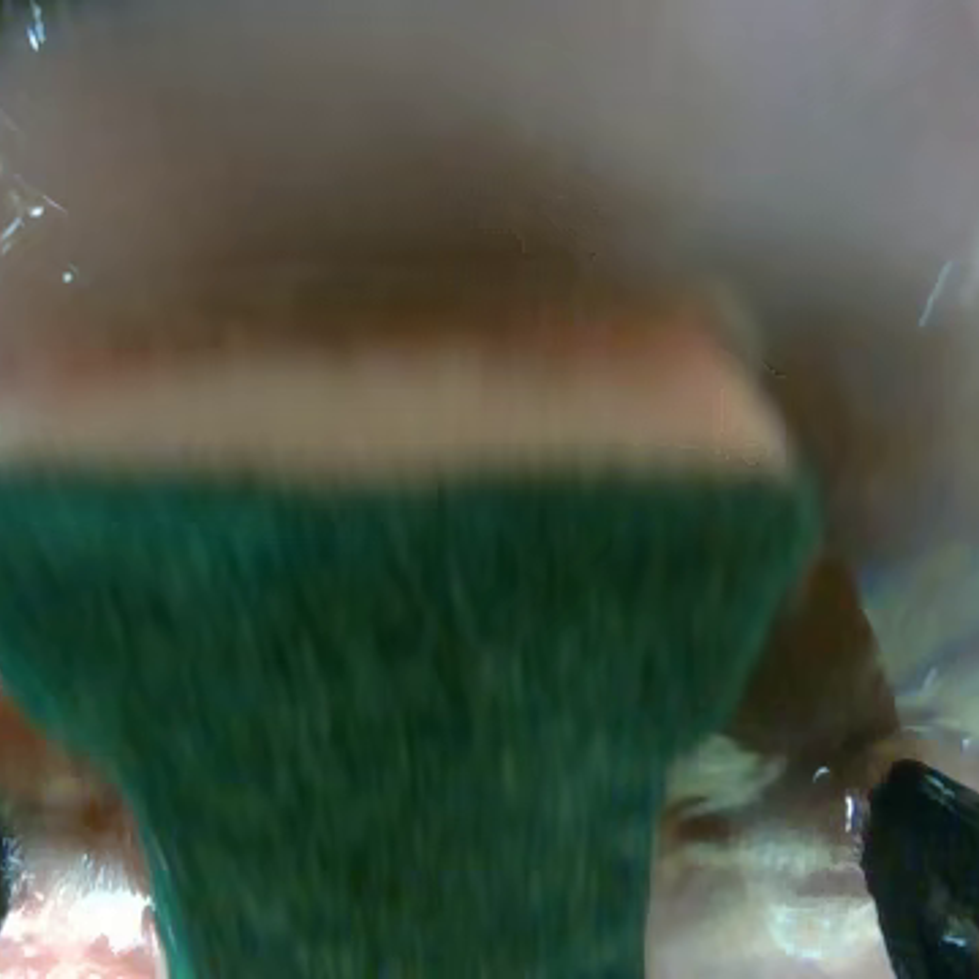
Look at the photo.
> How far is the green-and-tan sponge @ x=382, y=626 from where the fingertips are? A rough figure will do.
4 cm
